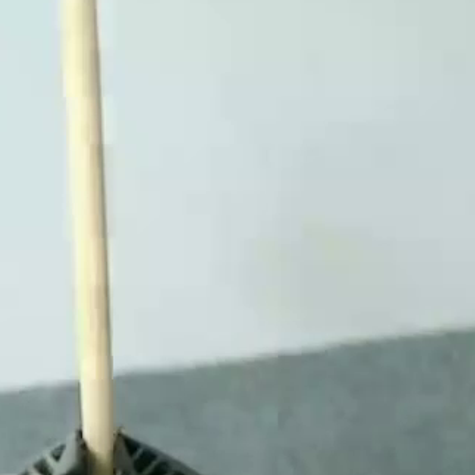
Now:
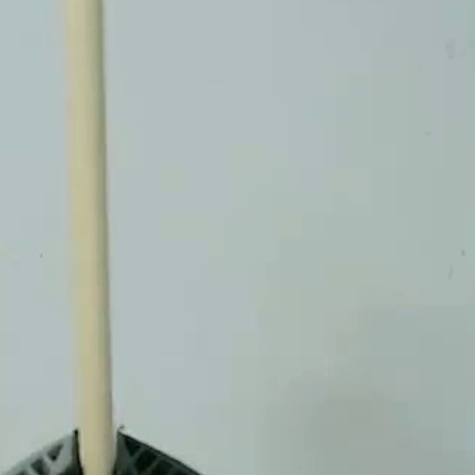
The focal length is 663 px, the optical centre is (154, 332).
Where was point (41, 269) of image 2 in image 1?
out of view
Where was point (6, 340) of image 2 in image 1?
out of view
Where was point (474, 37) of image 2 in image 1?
out of view
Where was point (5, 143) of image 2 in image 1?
out of view
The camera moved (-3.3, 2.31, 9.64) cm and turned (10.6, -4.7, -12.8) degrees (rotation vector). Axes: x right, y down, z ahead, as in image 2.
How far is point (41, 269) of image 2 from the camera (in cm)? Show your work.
Same point in image 1: out of view, so can't triangulate
Depth by eye ≈ 38.3 cm
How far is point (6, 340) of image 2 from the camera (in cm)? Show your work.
Same point in image 1: out of view, so can't triangulate
Depth by eye ≈ 41.3 cm
